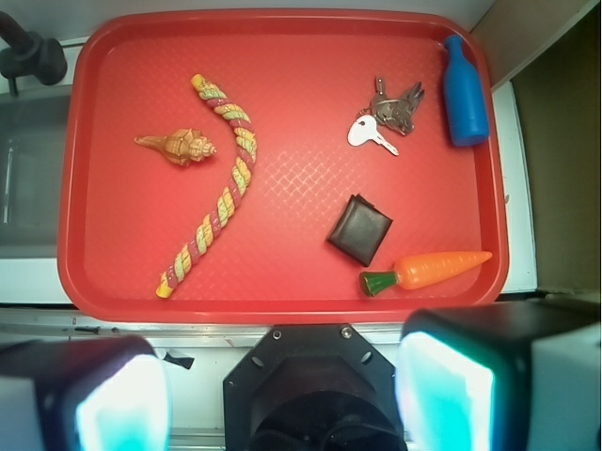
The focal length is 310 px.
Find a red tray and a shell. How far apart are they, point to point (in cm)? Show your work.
Red tray: pixel (282, 305), depth ≈ 27.4 cm
Shell: pixel (179, 147), depth ≈ 26.5 cm
Difference in the image plane ≈ 16.5 cm
Depth difference = 27.4 - 26.5 = 0.9 cm
Straight-line distance = sqrt(difference in the image plane^2 + depth difference^2) = sqrt(16.5^2 + 0.9^2) = 16.5 cm
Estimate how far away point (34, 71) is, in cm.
29.4
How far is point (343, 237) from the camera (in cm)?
26.9
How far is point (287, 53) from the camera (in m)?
0.30
